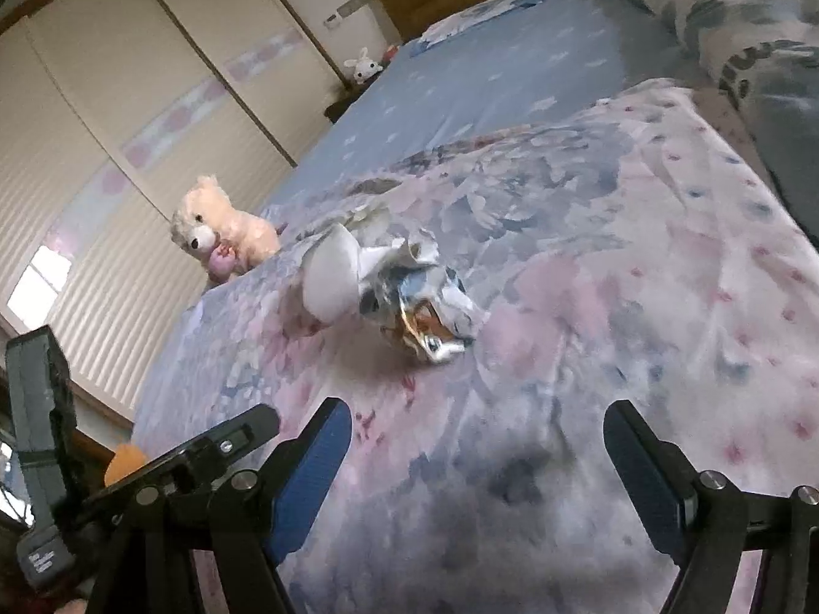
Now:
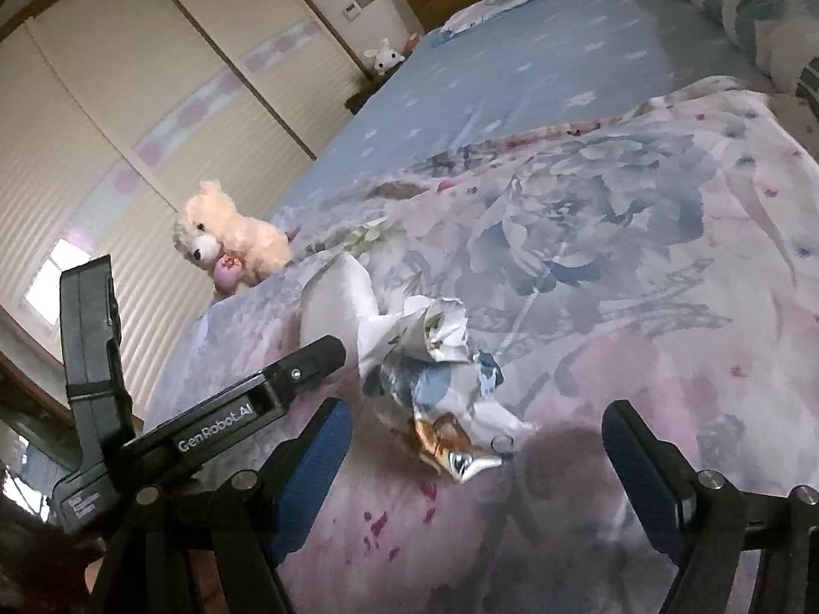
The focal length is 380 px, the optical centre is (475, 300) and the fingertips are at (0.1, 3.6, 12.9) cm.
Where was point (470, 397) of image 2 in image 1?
[439, 286]
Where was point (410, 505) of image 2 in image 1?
[394, 399]
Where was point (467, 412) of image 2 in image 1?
[437, 296]
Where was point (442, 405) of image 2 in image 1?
[419, 295]
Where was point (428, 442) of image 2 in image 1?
[410, 325]
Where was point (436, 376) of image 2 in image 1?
[416, 277]
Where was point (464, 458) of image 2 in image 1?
[435, 341]
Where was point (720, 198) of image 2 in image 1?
[633, 165]
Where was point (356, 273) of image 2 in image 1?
[349, 239]
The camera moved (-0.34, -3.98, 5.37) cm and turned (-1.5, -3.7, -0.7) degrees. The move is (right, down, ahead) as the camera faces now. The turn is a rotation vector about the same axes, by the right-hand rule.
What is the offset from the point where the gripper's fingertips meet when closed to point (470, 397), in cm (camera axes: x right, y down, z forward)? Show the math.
Match in image 1: (439, 286)
Lens distortion: small
Without the rotation = (439, 286) rotated by (1.5, 3.7, 0.7) degrees = (464, 276)
Disparity in y = 276 − 397 = -121 px
Pixels from centre = 276 − 300 = -24 px
Depth = (focal length × move down − pixels from centre × move ahead) ÷ disparity = (380 × (-3.98) − (-24) × 5.37) ÷ (-121) = (-1512.4 − (-128.88)) ÷ (-121) = -1383.52 ÷ (-121) = 11.4 cm
Right of the camera = (x − centre x) × depth ÷ focal length = (470 − 475) × 11.4 ÷ 380 = -0.1 cm
Down from the camera = (y − centre y) × depth ÷ focal length = (397 − 300) × 11.4 ÷ 380 = 2.9 cm
From the fingertips = (right, down, depth) − fingertips = (-0.1, 2.9, 11.4) − (0.1, 3.6, 12.9) = (-0.2, -0.7, -1.5) cm
Between the fingers? maybe
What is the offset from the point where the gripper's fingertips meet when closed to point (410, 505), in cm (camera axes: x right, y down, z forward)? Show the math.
Match in image 1: (394, 399)
Lens distortion: too large to triangulate
Estimated depth ≈ 14.1 cm
Right of the camera ≈ -2.7 cm
Down from the camera ≈ 8.6 cm
From the fingertips = (right, down, depth) − fingertips = (-2.7, 8.6, 14.1) − (0.1, 3.6, 12.9) = (-2.8, 5.0, 1.2) cm
Between the fingers? no
